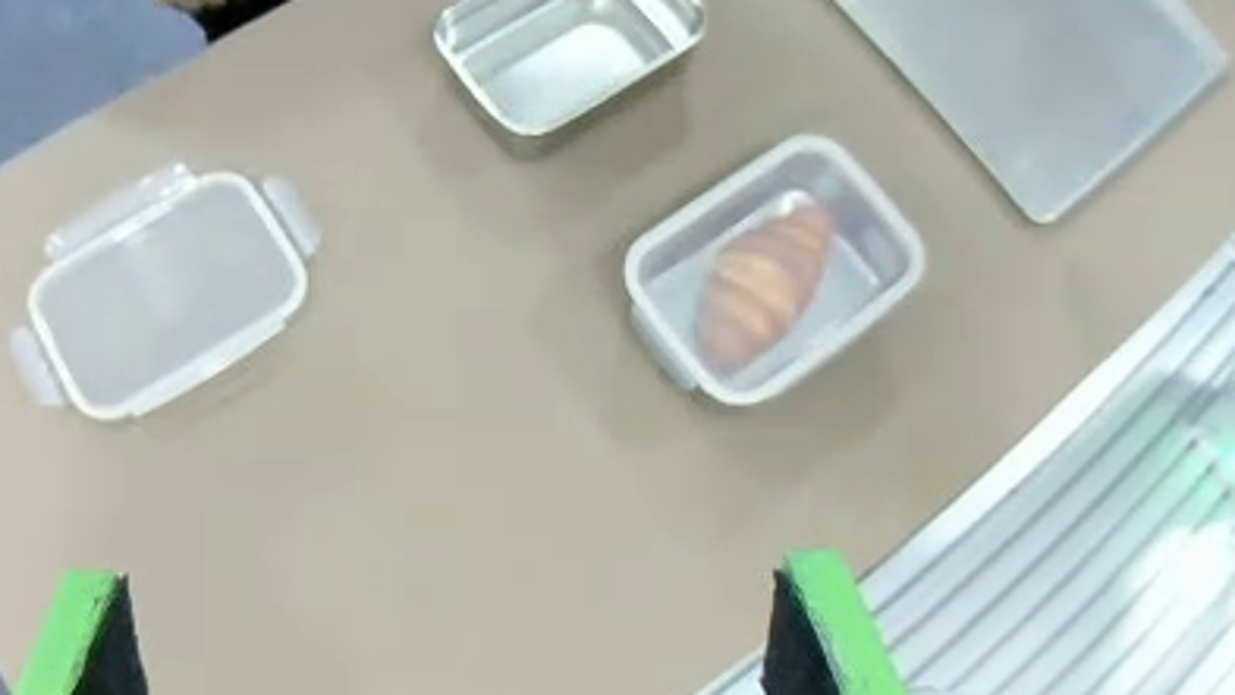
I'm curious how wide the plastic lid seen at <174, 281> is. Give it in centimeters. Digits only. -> 21.2
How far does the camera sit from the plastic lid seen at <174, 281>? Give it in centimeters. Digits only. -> 79.3
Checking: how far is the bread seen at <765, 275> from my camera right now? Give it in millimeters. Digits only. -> 770
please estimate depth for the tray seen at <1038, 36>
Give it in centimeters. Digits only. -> 87.1
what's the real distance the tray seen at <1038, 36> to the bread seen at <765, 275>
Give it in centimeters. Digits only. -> 36.3
